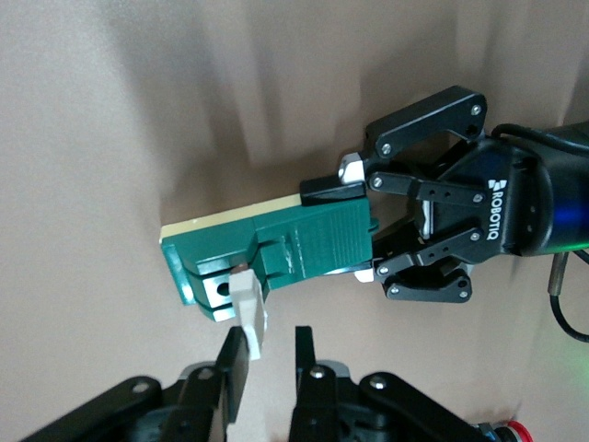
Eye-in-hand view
Compute the depth of point x=303, y=155 in camera coordinates. Give it in centimetres.
20.8

Estimate depth: point x=270, y=252. Give it in centimetres.
19.7

quick check: point x=277, y=186 or point x=103, y=88 closer to cam?
point x=103, y=88

Compute the depth of point x=95, y=90 in camera coordinates. Give it in centimetres.
16.9

